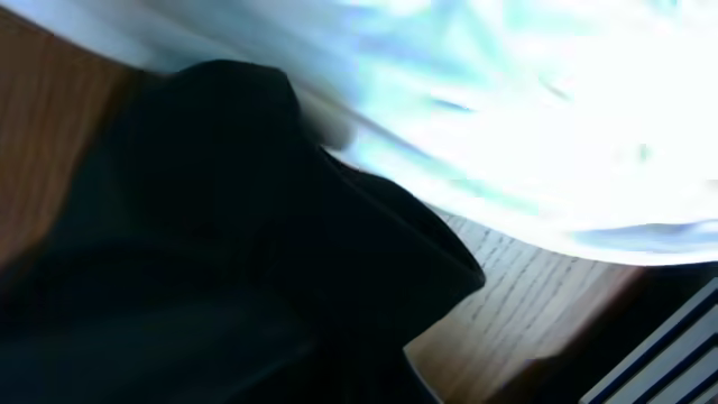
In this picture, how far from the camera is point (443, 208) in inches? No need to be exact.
7 inches
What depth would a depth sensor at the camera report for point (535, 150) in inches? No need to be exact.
6 inches
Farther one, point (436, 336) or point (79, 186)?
point (436, 336)
